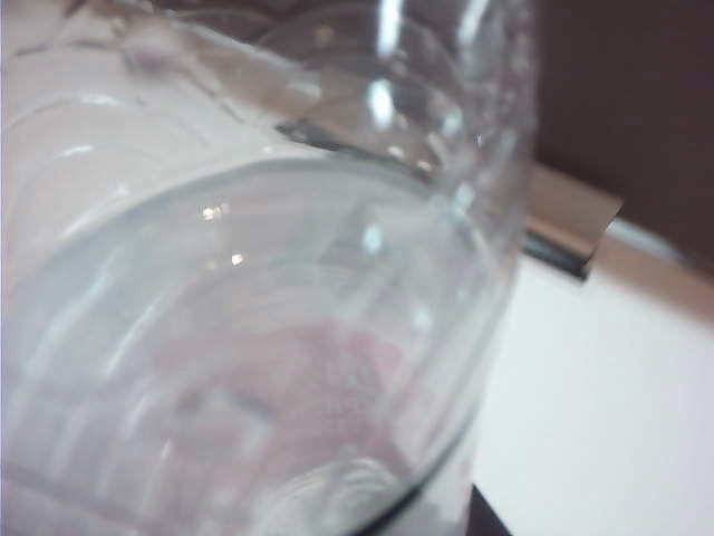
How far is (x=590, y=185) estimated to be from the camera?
552 mm

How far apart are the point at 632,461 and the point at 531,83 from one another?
375 mm

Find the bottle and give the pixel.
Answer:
[258, 314]

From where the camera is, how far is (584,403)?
35.7 centimetres

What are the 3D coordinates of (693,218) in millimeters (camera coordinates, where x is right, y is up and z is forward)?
(343, 50, 529)

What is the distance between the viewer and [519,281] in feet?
1.51

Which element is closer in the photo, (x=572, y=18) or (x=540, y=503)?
(x=540, y=503)

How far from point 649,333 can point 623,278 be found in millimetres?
81

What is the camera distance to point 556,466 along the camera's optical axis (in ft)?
1.01

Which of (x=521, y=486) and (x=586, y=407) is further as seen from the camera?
(x=586, y=407)

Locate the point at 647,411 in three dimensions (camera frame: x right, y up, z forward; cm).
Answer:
(20.4, -10.4, 36.6)

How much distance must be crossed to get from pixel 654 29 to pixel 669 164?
0.13 metres

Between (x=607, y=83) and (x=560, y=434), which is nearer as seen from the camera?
(x=560, y=434)

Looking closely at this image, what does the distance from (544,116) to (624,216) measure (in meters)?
0.14

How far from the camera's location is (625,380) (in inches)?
15.29

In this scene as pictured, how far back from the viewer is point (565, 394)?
0.36 meters

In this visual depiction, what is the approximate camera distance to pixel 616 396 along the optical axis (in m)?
0.37

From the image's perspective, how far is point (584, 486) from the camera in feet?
0.99
